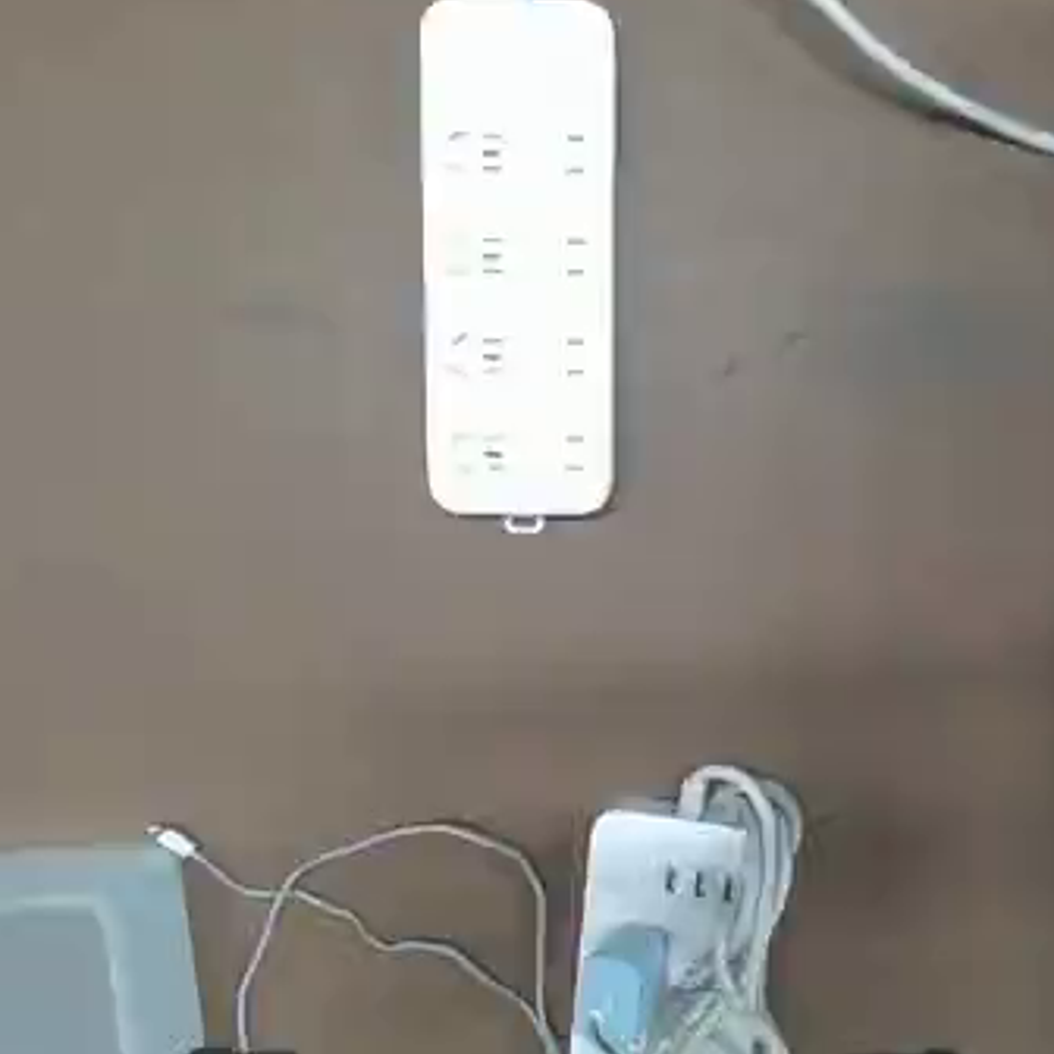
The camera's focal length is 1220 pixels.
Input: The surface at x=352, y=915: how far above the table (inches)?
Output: about 0.0 inches
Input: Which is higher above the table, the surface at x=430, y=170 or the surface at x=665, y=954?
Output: the surface at x=665, y=954
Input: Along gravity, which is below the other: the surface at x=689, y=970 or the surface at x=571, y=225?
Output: the surface at x=571, y=225
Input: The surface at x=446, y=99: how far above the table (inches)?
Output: about 0.7 inches
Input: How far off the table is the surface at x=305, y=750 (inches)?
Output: about 0.0 inches
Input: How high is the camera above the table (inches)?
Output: about 22.3 inches
